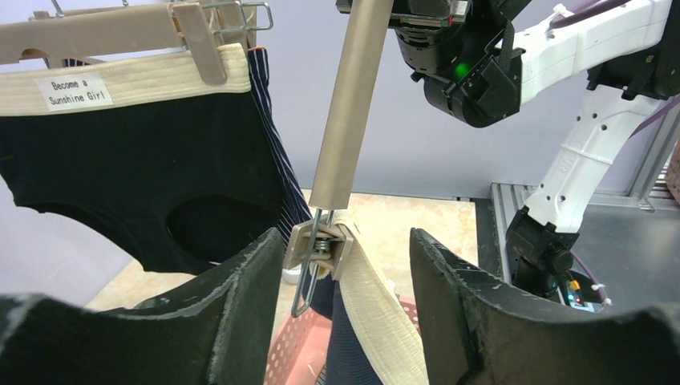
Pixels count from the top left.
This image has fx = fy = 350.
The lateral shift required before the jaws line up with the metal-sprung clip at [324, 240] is 1.0 cm left.
